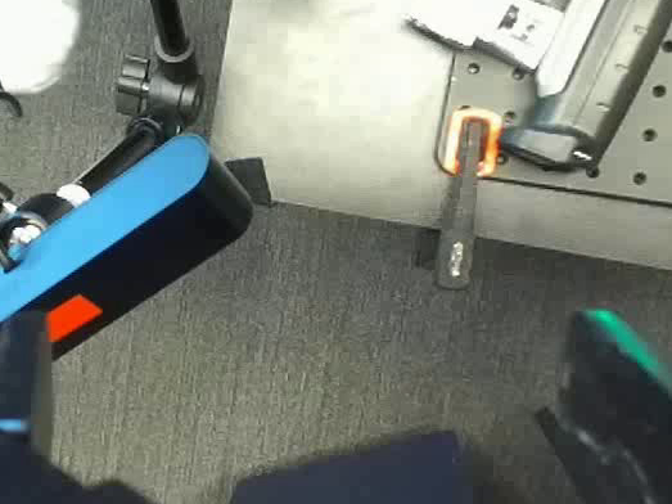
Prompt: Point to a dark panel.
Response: <355, 494>

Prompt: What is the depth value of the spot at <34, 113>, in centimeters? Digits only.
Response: 142

